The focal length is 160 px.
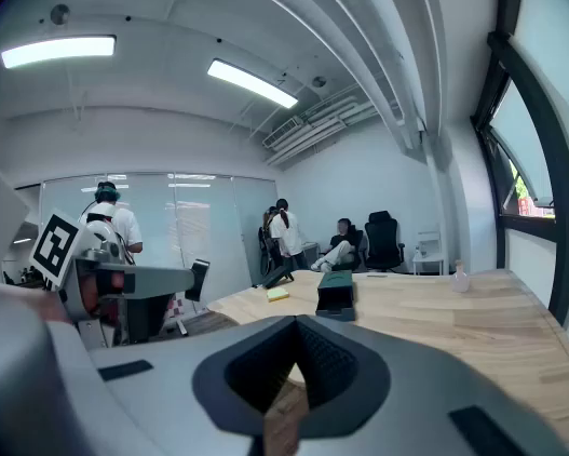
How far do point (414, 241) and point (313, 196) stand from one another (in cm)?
212.1

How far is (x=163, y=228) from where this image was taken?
95.18 inches

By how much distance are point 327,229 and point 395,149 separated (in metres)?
1.935

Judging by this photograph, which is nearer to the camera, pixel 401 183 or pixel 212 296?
pixel 401 183

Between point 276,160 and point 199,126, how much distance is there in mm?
1795

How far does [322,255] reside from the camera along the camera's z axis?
2916 mm

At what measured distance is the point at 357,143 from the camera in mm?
2649

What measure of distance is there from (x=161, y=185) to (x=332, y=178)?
10.238 ft

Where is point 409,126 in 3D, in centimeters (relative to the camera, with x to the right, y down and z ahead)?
(134.3, -113.5, 134.4)

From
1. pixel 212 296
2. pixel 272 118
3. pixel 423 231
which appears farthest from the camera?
pixel 272 118

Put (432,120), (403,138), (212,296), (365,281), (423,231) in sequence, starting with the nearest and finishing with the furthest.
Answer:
(365,281)
(432,120)
(403,138)
(423,231)
(212,296)

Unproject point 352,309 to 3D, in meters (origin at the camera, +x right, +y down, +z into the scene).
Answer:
(0.220, 0.266, 0.468)

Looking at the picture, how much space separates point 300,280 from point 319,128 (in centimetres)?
269.8

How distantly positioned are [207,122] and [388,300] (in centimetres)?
400.3

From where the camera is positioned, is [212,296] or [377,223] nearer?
[377,223]

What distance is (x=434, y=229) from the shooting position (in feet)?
6.183

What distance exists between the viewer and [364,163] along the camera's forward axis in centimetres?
260.6

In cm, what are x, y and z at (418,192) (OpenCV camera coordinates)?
(203.9, -56.7, 202.6)

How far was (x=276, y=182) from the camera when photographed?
397.7 cm

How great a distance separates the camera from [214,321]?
2.040 metres

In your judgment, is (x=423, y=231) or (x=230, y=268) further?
(x=230, y=268)

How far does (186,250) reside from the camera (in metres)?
2.608

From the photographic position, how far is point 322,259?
226.4 cm
